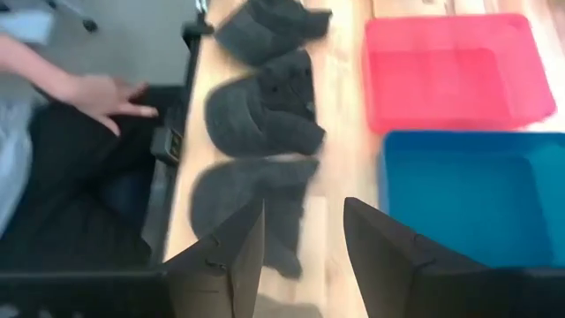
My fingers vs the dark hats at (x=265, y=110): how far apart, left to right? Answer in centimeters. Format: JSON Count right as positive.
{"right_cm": -3.5}

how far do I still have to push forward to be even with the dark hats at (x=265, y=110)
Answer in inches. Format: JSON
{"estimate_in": 13.3}

